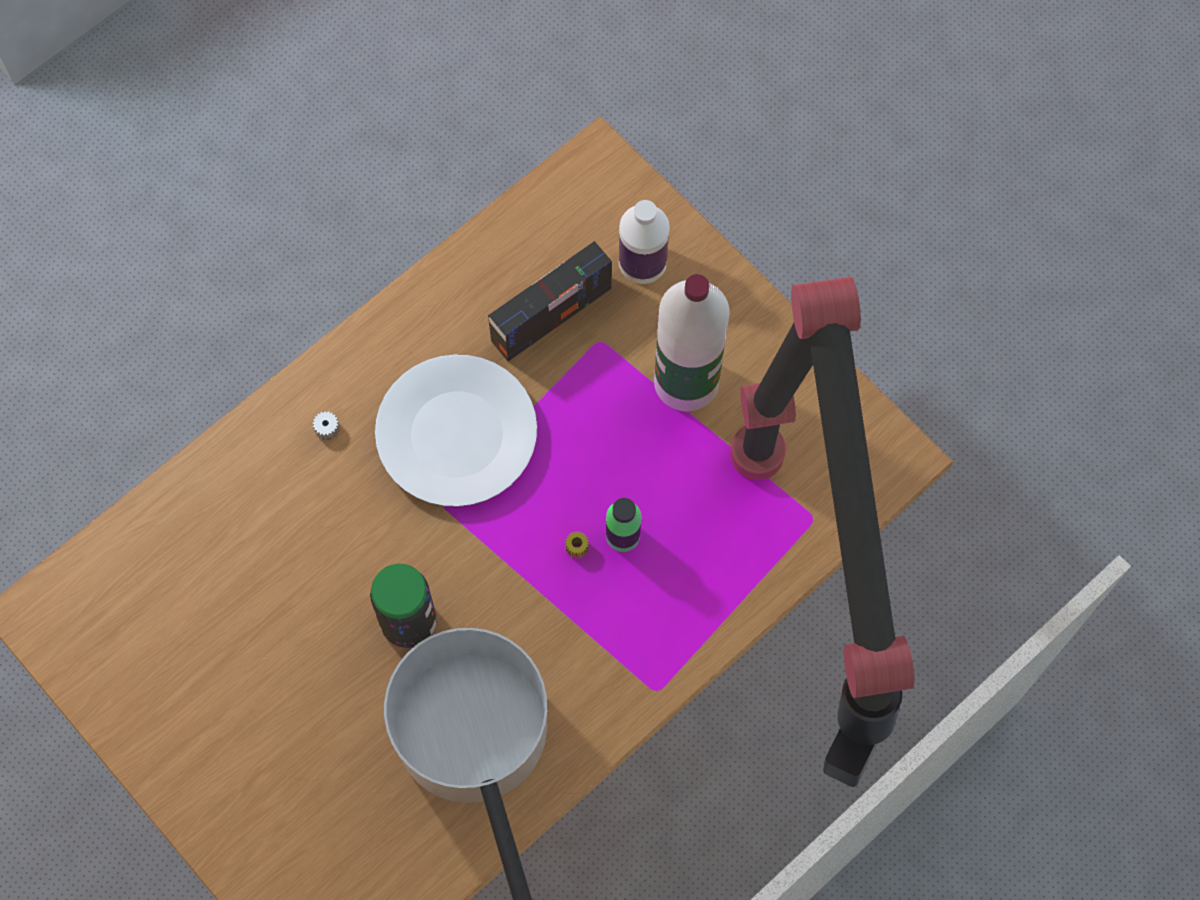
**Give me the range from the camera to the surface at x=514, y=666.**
2.68 meters

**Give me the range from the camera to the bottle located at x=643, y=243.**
2.77 meters

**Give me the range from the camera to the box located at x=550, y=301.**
2.77 meters

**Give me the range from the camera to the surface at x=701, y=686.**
2.68 meters

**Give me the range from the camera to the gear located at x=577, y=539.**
2.74 meters

